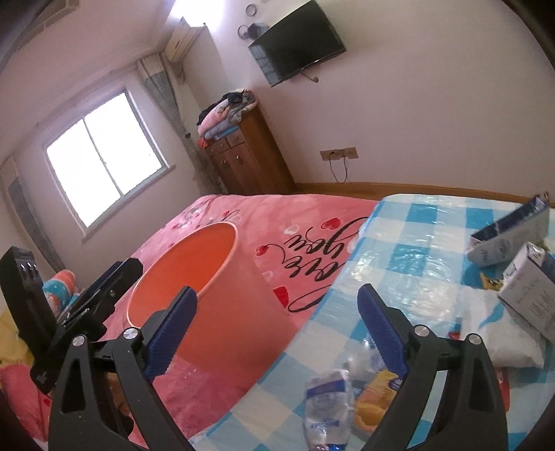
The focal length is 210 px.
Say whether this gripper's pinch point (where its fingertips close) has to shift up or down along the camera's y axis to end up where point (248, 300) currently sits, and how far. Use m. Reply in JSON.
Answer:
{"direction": "down", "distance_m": 0.046}

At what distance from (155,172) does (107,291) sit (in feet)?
9.11

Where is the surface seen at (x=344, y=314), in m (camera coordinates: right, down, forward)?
(0.084, 0.109, 0.252)

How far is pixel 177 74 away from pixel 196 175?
1.49 metres

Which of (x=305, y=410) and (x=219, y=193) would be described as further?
(x=219, y=193)

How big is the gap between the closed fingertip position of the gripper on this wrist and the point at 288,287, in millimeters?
372

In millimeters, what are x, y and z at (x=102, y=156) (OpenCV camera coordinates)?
(-2190, -911, 1854)

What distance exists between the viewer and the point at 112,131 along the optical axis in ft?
6.13

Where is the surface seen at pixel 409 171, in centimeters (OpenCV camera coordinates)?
(88.8, -40.0, 122.7)

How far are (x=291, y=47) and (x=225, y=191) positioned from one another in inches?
78.20

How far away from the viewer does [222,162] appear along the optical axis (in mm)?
2292

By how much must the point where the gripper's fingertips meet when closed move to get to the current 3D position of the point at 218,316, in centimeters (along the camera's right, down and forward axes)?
(-6.5, 5.4, 7.5)

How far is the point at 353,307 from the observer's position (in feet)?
0.83

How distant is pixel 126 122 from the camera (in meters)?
1.96

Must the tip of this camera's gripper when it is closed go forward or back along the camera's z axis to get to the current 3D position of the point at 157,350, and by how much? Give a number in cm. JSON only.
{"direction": "back", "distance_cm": 6.2}

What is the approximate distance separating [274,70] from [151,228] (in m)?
2.19

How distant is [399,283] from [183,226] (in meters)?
1.28

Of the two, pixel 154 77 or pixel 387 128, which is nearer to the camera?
pixel 387 128

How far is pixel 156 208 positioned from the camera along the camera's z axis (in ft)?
7.63

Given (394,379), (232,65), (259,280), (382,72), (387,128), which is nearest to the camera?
(394,379)

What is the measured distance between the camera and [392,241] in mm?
306

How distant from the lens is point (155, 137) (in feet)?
7.17

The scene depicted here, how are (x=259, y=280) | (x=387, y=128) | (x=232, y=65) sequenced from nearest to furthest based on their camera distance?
1. (x=259, y=280)
2. (x=387, y=128)
3. (x=232, y=65)

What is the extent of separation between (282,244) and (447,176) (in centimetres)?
120.0

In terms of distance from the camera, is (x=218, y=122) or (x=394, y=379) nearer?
(x=394, y=379)

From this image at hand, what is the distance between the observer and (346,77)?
1073mm

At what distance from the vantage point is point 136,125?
2.06 metres
